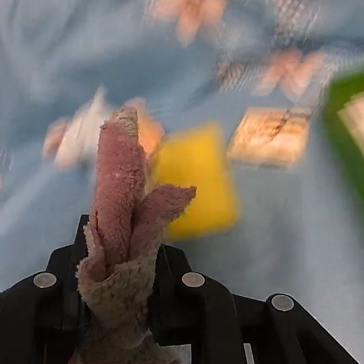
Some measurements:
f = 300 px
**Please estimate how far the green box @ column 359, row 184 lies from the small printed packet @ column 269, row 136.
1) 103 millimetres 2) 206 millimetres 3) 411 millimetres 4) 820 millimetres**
1) 103 millimetres

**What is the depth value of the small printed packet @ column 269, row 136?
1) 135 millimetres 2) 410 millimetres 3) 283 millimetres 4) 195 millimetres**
3) 283 millimetres

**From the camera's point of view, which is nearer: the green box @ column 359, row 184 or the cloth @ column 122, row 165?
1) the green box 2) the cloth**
2) the cloth

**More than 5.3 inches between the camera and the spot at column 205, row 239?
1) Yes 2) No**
1) Yes

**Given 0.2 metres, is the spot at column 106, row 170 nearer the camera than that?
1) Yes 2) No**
1) Yes

